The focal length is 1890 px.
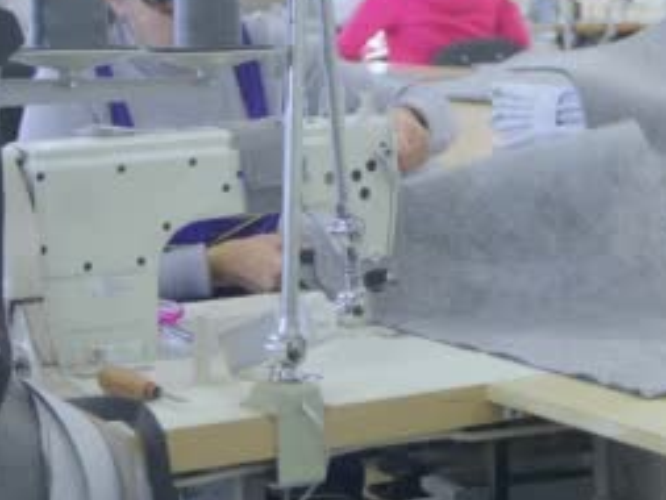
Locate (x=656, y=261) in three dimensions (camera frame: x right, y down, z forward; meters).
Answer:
(0.34, 0.01, 2.00)

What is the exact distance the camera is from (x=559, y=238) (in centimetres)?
201

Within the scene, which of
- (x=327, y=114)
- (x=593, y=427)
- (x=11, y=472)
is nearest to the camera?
(x=11, y=472)

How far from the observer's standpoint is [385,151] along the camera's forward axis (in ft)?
6.26

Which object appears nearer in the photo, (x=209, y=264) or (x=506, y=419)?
(x=506, y=419)

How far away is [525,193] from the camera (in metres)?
2.02

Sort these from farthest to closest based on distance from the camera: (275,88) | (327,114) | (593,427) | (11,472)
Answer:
(275,88) → (327,114) → (593,427) → (11,472)

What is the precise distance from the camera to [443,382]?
1.70 meters

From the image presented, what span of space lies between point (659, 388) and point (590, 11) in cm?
584

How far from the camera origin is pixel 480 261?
200cm

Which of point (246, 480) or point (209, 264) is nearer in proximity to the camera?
point (246, 480)

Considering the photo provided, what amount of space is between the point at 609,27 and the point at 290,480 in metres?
5.57

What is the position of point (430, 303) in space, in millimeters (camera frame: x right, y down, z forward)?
(101, 56, 1963)

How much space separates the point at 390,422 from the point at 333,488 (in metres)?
0.45

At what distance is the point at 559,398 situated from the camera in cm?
165

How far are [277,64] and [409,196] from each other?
0.23m

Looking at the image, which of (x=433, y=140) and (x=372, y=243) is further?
(x=433, y=140)

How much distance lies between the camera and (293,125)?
5.68 ft

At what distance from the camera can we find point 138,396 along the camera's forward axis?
1.65m

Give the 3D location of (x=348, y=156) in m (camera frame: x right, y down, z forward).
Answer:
(0.02, -0.09, 1.87)

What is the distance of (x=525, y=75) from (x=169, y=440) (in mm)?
1215

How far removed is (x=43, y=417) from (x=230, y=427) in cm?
23

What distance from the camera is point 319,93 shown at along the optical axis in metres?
1.98
